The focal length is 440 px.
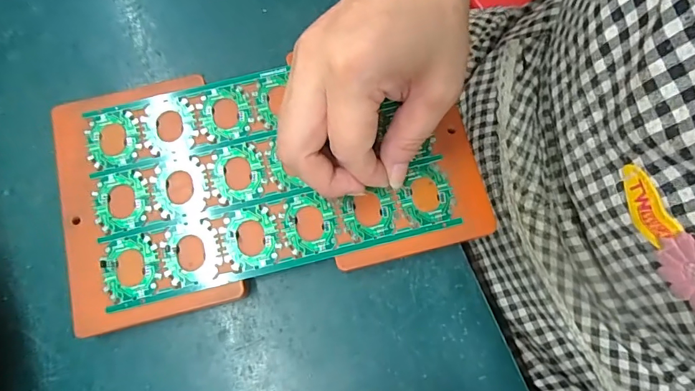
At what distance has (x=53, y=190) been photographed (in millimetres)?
265

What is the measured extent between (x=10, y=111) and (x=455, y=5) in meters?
0.278

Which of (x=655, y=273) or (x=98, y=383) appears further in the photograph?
(x=98, y=383)

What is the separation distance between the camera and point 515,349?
0.312 meters

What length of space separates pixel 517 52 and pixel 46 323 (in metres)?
0.358

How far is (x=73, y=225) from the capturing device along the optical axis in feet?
0.817

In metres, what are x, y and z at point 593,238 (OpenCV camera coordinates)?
(0.130, 0.022, 0.230)

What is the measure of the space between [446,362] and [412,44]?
0.170 m

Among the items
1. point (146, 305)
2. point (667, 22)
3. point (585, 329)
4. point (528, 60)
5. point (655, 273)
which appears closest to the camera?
point (667, 22)

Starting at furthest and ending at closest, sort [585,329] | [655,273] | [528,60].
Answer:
[528,60]
[585,329]
[655,273]

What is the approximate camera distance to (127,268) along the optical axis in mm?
241

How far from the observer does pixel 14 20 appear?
0.965 ft

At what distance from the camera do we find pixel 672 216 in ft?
0.578

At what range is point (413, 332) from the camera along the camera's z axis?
247mm

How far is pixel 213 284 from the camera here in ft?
0.785

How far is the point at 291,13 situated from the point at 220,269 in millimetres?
174

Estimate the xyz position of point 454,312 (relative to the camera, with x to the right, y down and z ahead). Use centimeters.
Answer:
(6.1, 6.7, 24.9)

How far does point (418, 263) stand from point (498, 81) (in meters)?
0.162

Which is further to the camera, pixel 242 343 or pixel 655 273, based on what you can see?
pixel 242 343

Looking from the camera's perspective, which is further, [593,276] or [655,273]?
[593,276]

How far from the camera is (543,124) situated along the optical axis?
27.8 centimetres

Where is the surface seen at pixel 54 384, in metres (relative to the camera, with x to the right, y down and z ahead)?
(-0.163, 0.105, 0.242)

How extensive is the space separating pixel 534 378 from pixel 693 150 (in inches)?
8.12
